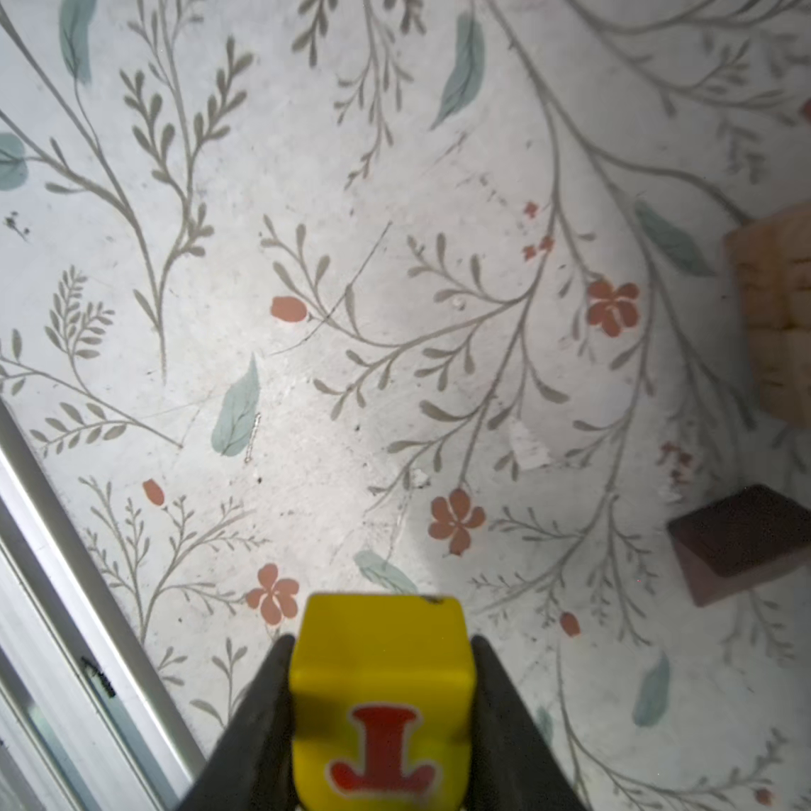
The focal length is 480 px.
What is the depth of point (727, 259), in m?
0.13
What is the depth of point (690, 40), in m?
0.12
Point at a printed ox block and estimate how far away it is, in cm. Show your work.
Location: (382, 664)
Opposite edges: (293, 703), (471, 707)
Apparent span = sqrt((471 - 293)^2 + (707 - 703)^2) = 178 px
Physical span ≈ 2.8 cm
Distance from the camera = focal length * physical span / apparent span = 480 * 2.8 / 178 = 7.6 cm
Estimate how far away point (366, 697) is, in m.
0.07
